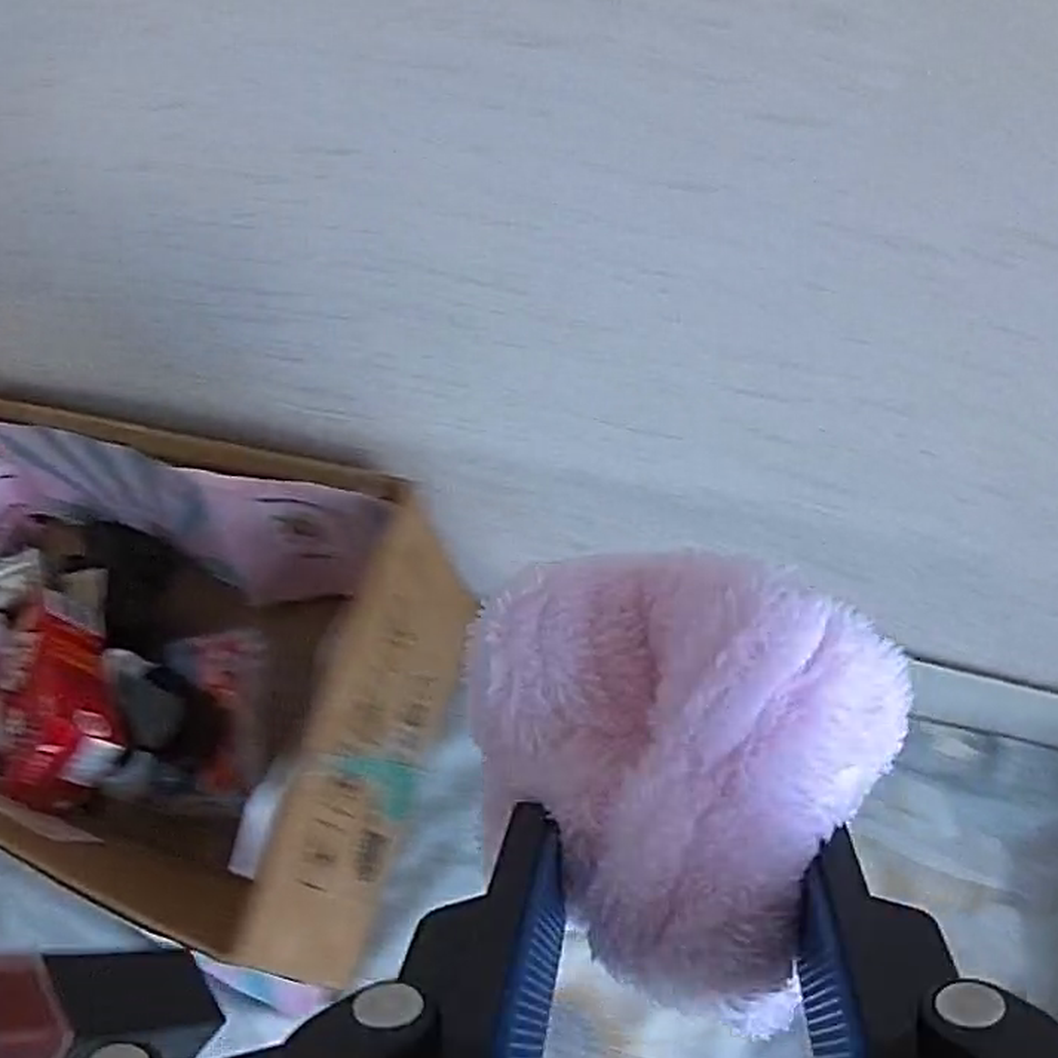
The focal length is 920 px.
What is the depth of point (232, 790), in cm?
34.5
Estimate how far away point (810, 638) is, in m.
0.111
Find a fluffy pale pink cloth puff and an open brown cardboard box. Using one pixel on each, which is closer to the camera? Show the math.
Fluffy pale pink cloth puff: at (686, 760), depth ≈ 10.8 cm
Open brown cardboard box: at (316, 776), depth ≈ 27.5 cm
Depths: 10.8 < 27.5
Answer: fluffy pale pink cloth puff
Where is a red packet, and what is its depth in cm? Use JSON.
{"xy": [55, 715], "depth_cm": 30.7}
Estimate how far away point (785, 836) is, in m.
0.103
